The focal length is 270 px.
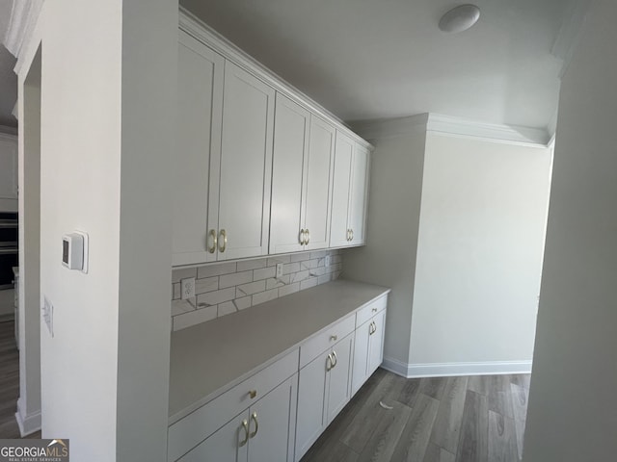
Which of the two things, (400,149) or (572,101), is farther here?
(400,149)

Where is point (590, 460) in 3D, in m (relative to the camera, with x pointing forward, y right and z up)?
(0.80, 0.82, -0.67)

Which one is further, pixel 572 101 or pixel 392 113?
pixel 392 113

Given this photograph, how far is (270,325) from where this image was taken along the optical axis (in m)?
1.67

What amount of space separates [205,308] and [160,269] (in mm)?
1046

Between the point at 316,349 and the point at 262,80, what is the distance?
158cm

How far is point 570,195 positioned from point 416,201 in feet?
5.13

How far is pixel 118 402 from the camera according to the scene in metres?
0.67

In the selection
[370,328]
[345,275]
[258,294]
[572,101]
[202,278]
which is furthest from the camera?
[345,275]

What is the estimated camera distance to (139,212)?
675 millimetres

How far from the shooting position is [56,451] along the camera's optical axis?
3.55 ft

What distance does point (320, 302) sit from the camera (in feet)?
7.18

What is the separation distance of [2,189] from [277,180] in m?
4.03

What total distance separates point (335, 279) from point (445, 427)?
1.55 metres

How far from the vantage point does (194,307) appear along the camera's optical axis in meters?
1.61

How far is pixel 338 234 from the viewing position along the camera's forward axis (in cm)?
240

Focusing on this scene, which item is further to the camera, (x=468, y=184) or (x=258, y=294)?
(x=468, y=184)

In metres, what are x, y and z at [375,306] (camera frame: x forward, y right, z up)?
(2.51, 0.61, -0.69)

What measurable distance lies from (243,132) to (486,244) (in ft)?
8.39

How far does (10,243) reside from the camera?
349 cm

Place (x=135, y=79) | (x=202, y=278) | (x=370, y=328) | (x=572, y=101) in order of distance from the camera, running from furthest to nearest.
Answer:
(x=370, y=328) → (x=202, y=278) → (x=572, y=101) → (x=135, y=79)

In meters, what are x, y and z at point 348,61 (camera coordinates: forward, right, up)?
(1.71, 0.25, 1.06)

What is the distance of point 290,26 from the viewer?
1.41 metres
